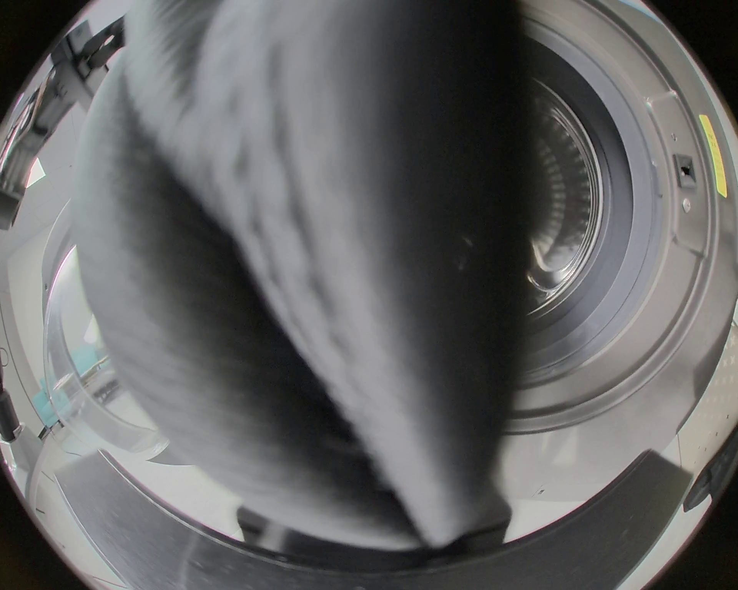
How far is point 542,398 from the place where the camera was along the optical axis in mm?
131

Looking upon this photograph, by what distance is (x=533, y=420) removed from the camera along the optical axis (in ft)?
0.460

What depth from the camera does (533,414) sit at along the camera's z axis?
0.458ft
